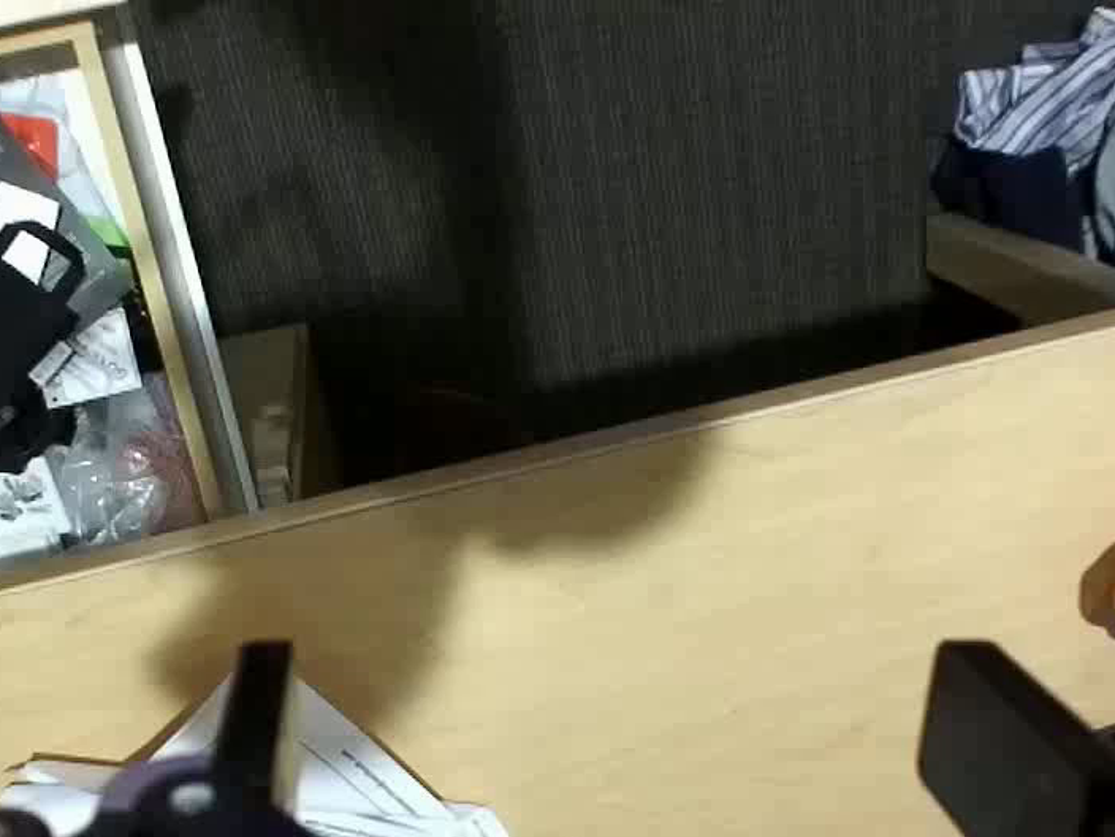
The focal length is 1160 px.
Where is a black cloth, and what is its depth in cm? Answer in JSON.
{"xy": [1009, 192], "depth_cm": 119.3}
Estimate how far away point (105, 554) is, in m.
0.627
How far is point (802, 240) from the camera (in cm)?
129.5
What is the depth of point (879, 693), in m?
0.686
